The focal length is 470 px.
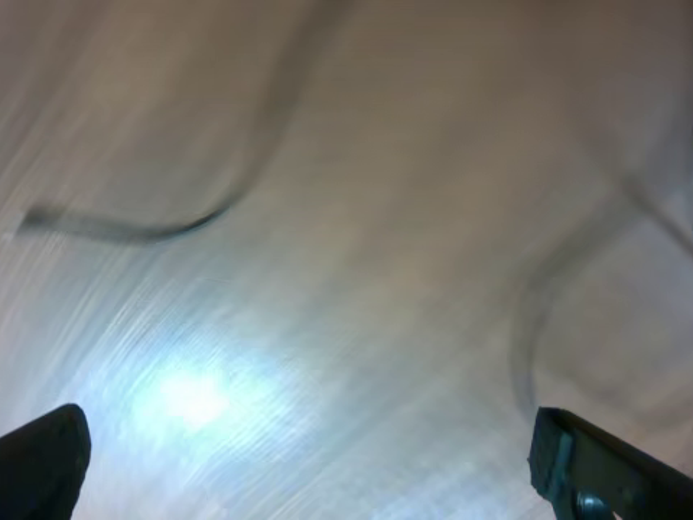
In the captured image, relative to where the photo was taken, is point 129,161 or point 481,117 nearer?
point 481,117

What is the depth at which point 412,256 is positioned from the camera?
26.3 cm

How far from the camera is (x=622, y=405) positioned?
258 mm

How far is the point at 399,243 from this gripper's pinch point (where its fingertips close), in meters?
0.18

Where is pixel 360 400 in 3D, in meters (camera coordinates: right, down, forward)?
(0.008, 0.086, 0.288)

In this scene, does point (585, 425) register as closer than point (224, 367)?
Yes

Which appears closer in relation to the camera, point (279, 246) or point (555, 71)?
point (555, 71)

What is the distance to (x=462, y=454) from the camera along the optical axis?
282 mm

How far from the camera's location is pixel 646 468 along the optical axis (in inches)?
2.80

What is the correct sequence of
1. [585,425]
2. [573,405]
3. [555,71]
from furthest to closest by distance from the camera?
[573,405], [555,71], [585,425]

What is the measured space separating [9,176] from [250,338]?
7.92 inches

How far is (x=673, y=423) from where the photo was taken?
25.5 centimetres

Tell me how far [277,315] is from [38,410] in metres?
0.22

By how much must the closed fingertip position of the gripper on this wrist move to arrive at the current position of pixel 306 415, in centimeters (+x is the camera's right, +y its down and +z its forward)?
(-1.9, 6.4, 20.2)

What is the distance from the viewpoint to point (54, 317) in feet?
1.05

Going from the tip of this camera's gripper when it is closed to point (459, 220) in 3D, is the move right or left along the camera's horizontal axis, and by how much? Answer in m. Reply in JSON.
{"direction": "right", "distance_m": 0.066}

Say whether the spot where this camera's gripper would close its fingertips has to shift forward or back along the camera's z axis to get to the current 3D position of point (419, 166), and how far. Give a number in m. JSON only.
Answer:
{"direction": "forward", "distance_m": 0.158}

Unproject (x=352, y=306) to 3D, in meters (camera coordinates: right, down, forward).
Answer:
(0.003, 0.028, 0.276)

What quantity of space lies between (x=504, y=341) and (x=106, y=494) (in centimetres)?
31.4

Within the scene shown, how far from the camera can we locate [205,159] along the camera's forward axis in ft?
0.90

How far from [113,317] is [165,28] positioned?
18.8cm

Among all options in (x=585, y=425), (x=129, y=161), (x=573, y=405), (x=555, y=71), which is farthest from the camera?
(x=129, y=161)

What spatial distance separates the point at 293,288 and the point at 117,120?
0.494 ft

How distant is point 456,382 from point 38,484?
0.23 meters

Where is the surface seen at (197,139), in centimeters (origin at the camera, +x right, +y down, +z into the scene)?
(-8.9, -7.2, 27.3)

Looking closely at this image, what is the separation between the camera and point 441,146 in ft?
0.81

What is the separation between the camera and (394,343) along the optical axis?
27.6 cm
